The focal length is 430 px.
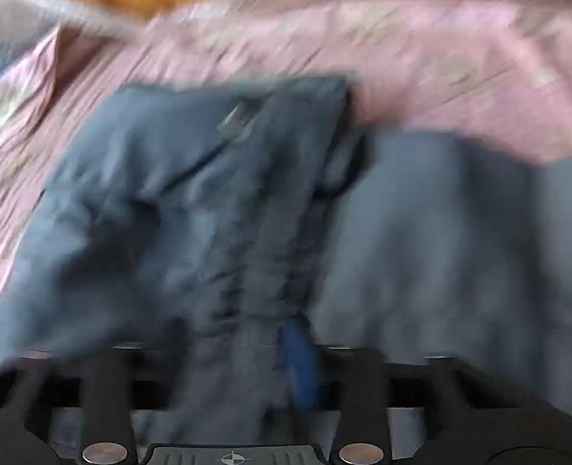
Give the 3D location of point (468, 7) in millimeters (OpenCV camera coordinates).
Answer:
(195, -229, 376)

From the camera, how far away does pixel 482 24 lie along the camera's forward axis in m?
0.36

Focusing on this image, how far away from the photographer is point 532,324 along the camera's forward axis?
0.594ft

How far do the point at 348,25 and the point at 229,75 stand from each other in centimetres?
13.4

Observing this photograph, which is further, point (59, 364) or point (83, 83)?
point (83, 83)

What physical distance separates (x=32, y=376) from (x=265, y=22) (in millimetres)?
442

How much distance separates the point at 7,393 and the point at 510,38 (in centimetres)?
44.6

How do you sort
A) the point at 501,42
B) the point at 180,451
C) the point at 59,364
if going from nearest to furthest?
the point at 180,451 → the point at 59,364 → the point at 501,42

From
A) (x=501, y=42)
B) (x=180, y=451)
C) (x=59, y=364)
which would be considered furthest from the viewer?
(x=501, y=42)

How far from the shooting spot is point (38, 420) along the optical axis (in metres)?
0.06

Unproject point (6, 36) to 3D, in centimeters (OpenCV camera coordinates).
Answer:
(-35.1, -25.4, 42.7)

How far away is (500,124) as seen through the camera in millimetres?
296

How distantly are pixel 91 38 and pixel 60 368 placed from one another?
1.592 ft

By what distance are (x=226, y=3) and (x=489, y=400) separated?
1.574ft

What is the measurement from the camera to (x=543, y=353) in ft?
0.56

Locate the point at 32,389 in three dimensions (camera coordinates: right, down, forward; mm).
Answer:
(-46, 30, 66)

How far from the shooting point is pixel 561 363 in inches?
6.53

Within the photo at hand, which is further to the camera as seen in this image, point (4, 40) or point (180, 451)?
point (4, 40)

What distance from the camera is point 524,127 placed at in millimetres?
290

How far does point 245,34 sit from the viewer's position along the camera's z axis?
0.42 m

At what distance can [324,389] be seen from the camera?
3.19 inches

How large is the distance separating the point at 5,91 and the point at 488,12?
0.52 metres

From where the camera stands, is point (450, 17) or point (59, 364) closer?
point (59, 364)
